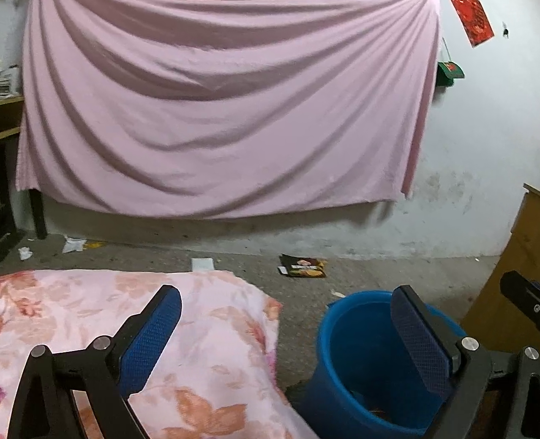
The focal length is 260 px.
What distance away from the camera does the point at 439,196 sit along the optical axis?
1.26m

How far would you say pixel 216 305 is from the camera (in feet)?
0.90

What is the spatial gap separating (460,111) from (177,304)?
156.2 cm

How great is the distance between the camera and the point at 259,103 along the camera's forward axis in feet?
2.95

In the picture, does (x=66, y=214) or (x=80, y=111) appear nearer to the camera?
(x=80, y=111)

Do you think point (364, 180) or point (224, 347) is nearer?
point (224, 347)

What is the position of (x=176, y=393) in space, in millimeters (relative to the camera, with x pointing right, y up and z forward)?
(-79, -144, 169)

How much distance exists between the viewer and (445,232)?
4.587 feet

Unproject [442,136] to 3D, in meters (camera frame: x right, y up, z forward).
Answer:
(0.909, 0.438, 1.104)

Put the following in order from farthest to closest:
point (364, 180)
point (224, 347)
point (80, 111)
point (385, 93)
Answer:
1. point (364, 180)
2. point (385, 93)
3. point (80, 111)
4. point (224, 347)

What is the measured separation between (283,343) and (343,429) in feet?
1.98

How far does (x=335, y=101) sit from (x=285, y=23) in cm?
36.9

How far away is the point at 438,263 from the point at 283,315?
117.3cm

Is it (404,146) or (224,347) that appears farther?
(404,146)

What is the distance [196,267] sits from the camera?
1.09 meters

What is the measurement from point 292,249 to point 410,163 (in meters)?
0.71

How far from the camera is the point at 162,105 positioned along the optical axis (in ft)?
2.75

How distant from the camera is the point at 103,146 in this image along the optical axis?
800mm

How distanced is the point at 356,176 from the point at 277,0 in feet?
2.63

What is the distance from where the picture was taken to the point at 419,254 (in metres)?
1.45

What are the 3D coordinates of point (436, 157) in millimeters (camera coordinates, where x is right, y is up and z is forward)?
(887, 328, 1154)

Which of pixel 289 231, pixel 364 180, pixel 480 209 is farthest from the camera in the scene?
pixel 480 209

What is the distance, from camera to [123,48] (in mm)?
691
